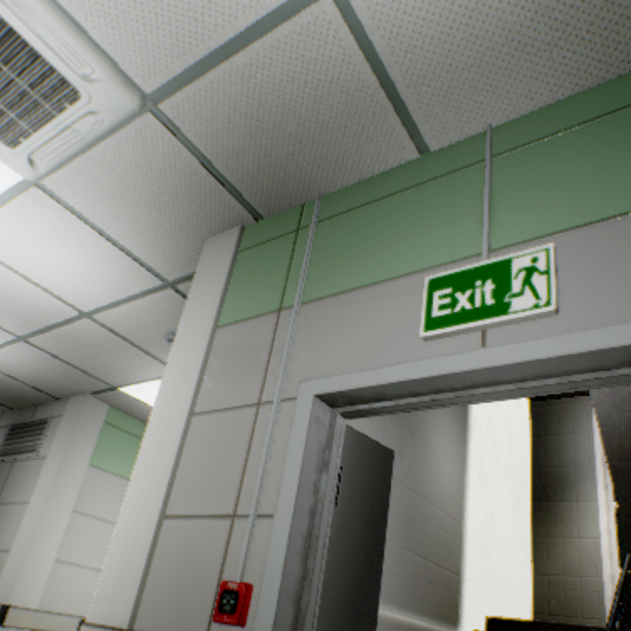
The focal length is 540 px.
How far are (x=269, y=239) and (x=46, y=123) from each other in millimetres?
1161

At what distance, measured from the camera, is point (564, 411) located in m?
7.73

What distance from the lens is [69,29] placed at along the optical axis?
7.89ft

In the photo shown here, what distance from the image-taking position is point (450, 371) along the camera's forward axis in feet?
5.97

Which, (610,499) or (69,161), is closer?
(69,161)

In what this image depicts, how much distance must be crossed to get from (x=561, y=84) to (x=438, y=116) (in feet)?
1.58

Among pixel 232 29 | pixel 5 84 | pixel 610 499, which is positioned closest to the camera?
pixel 232 29

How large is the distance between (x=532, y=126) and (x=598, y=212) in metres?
0.59

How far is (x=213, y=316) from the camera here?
286 cm

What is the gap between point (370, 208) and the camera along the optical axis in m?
2.63

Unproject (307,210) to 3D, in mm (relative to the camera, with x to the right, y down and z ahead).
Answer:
(-32, -522, 2930)

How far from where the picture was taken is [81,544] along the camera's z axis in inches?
209

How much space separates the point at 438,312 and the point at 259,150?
1301 millimetres

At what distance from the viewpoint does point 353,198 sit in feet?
9.03

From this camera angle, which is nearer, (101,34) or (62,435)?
(101,34)

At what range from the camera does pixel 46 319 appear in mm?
4543

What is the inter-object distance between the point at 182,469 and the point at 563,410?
22.7 ft

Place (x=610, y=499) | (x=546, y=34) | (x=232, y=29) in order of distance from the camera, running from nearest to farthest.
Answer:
(x=546, y=34)
(x=232, y=29)
(x=610, y=499)

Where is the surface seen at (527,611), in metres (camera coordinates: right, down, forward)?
(2.75, 3.82, 6.31)

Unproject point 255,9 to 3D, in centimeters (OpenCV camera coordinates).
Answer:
(-21, -112, 222)

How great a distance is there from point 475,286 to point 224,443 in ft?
4.09

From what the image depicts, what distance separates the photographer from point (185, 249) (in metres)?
3.47
